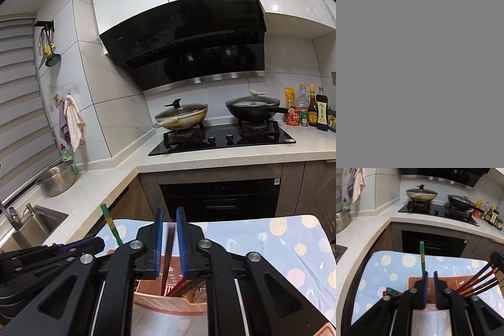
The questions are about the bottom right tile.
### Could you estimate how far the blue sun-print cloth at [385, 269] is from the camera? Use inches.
About 13.7in.

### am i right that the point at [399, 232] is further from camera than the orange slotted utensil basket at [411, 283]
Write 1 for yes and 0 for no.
1

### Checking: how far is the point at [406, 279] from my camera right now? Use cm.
About 32.7cm.

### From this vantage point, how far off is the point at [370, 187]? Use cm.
About 44.2cm.

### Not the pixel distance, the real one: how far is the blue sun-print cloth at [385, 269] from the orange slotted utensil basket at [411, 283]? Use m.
About 0.209m.

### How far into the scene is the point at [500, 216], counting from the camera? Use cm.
About 75.5cm.

